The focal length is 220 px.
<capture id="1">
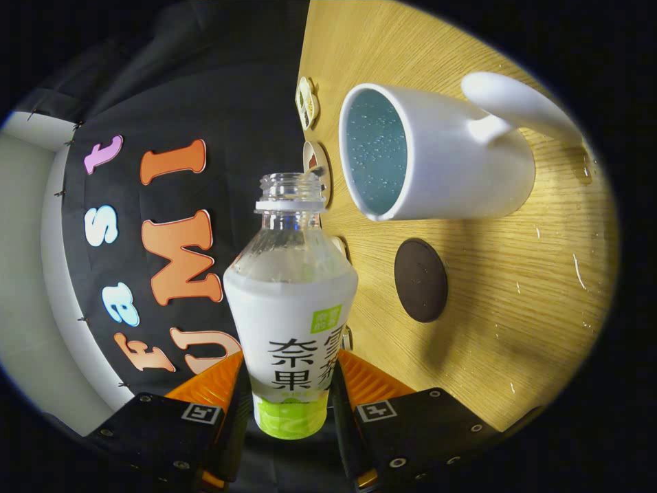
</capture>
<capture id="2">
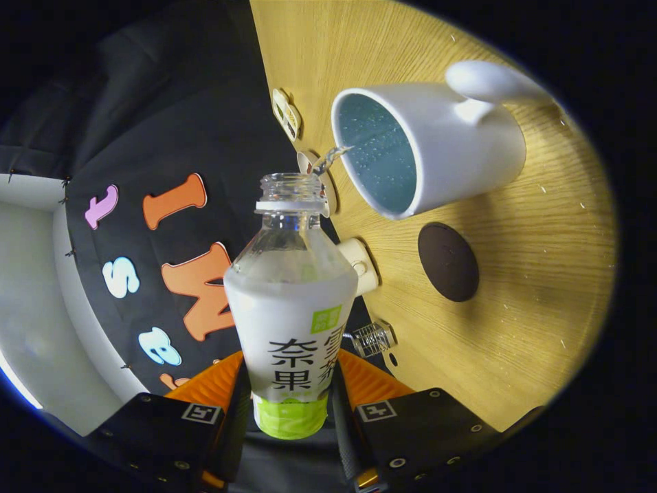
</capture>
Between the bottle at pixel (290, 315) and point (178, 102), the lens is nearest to the bottle at pixel (290, 315).
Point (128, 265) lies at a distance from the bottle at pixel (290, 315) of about 0.930 m.
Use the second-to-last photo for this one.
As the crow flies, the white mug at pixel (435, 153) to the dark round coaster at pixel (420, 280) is 0.164 m.
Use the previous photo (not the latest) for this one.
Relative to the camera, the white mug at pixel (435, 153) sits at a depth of 0.064 m.
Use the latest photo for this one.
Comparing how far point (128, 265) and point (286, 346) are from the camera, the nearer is point (286, 346).
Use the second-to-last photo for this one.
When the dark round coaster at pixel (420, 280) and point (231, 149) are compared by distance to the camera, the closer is the dark round coaster at pixel (420, 280).
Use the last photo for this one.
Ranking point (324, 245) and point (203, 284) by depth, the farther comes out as point (203, 284).
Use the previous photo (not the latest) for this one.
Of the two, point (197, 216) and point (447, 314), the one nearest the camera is point (447, 314).
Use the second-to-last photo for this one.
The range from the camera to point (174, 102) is 0.561 m.
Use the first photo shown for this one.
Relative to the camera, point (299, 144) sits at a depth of 0.665 m.
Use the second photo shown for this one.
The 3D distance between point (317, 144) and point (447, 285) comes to 0.436 m.
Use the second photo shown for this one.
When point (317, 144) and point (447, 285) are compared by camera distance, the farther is point (317, 144).
